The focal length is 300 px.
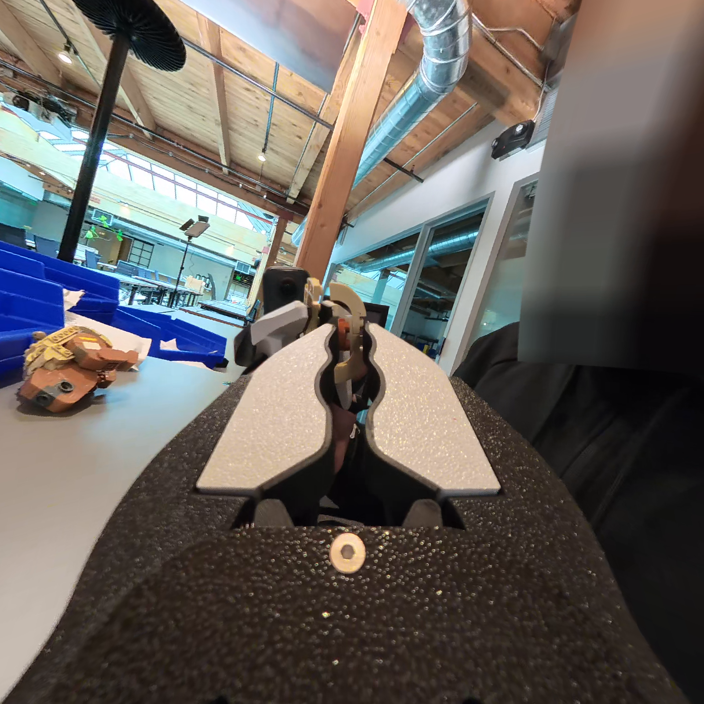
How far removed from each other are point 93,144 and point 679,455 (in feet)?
5.880

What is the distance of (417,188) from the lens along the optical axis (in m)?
3.673

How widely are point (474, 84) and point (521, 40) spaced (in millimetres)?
414

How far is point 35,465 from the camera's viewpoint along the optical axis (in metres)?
0.206

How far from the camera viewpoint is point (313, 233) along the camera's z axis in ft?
5.660

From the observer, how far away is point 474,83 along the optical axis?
81.16 inches

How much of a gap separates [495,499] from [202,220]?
441.6 cm

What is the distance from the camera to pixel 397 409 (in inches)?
3.24

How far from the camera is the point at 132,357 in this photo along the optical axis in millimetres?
353

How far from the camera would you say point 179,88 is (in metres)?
3.896

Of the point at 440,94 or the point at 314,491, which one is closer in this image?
the point at 314,491

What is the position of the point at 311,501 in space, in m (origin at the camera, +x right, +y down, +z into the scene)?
(-0.010, 0.038, 0.075)

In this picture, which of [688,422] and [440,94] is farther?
[440,94]

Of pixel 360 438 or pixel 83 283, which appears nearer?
pixel 360 438

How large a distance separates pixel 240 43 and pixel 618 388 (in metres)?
4.372

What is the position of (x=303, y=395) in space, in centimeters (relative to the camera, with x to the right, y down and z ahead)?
(-1.4, 1.3, 8.6)

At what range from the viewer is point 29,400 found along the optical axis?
11.17 inches
